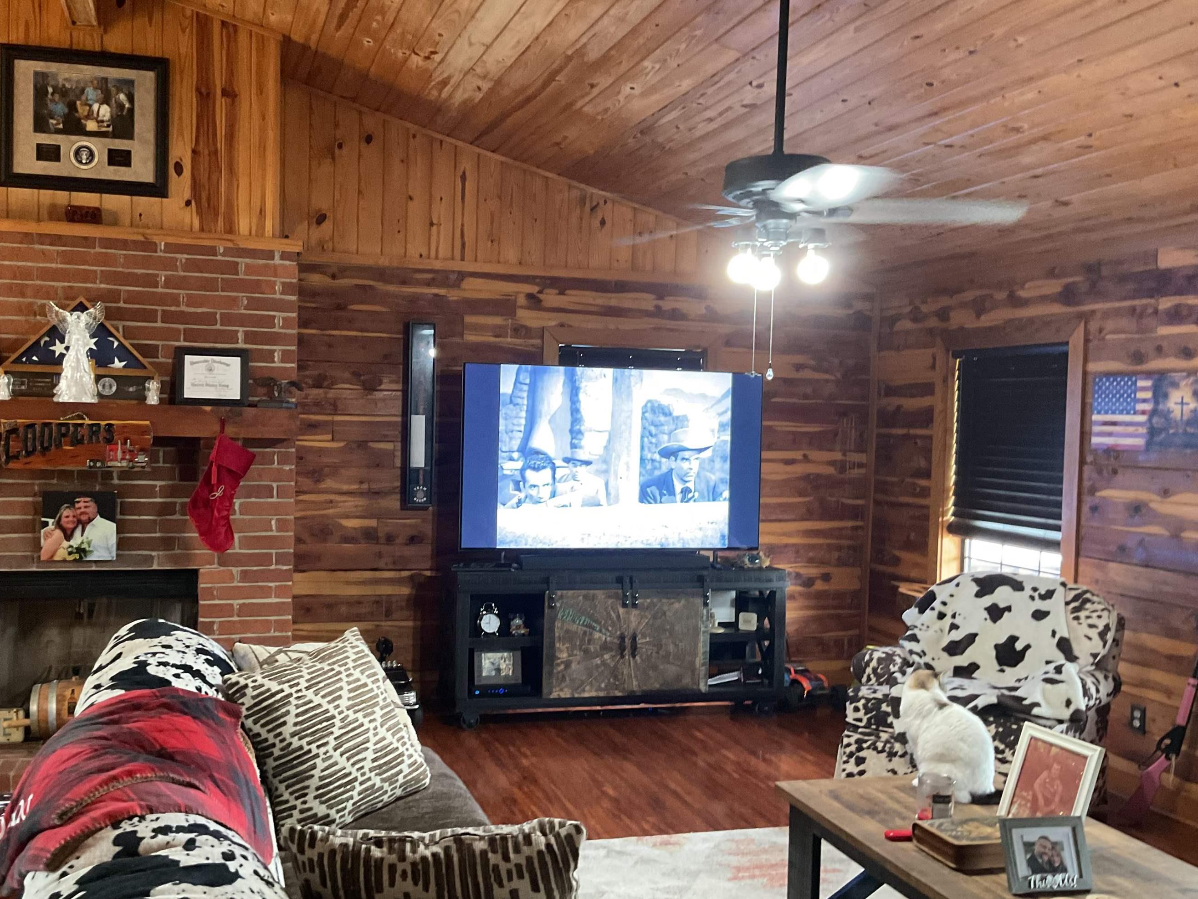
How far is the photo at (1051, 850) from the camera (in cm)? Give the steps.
Edges: (1005, 855), (1088, 855)
Physical size ≈ 19.8 cm
Size in pixels = 1088 − 1005 = 83 px
Focal length ≈ 1170 px
Distance = focal length × physical size / size in pixels = 1170 × 19.8 / 83 = 279.1 cm
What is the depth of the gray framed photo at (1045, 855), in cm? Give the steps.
Edges: (1005, 855), (1089, 855)
Physical size ≈ 19.9 cm
Size in pixels = 1089 − 1005 = 84 px
Distance = focal length × physical size / size in pixels = 1170 × 19.9 / 84 = 277.2 cm
